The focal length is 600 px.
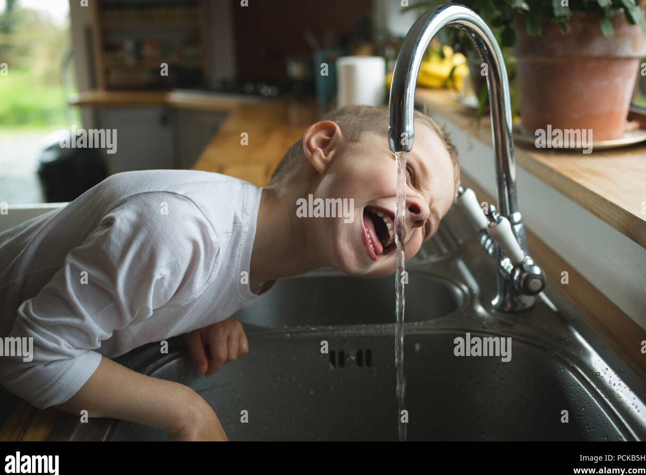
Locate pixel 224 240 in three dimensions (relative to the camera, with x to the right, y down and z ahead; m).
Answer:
(-0.11, 0.00, 0.70)

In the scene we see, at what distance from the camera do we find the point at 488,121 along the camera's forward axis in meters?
1.41

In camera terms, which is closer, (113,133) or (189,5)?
(113,133)

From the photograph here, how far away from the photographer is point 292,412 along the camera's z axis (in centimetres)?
85

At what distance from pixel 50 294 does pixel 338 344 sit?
0.38m

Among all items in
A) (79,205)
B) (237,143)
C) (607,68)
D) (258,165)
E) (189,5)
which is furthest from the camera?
(189,5)

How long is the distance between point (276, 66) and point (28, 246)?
4050 millimetres

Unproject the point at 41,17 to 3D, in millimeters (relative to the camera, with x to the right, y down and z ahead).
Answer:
(-3196, -2498, 6832)

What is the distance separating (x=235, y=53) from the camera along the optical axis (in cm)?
463

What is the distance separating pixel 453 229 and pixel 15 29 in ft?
23.8

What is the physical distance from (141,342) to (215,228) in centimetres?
18

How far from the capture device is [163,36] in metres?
4.73

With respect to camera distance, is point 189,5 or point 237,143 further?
point 189,5

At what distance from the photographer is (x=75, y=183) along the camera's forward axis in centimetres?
362

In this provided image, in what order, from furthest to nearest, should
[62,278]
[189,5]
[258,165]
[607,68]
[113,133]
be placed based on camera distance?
[189,5], [113,133], [258,165], [607,68], [62,278]

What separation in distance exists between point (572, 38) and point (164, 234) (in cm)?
72

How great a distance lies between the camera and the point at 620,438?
1.87 feet

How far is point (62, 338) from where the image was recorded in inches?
23.2

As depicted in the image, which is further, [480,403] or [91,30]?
[91,30]

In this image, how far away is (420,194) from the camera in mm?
704

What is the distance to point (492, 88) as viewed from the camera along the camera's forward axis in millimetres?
758

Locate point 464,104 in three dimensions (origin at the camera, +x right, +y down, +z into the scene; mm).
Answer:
(402, -379, 1707)

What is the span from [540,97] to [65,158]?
3178 mm
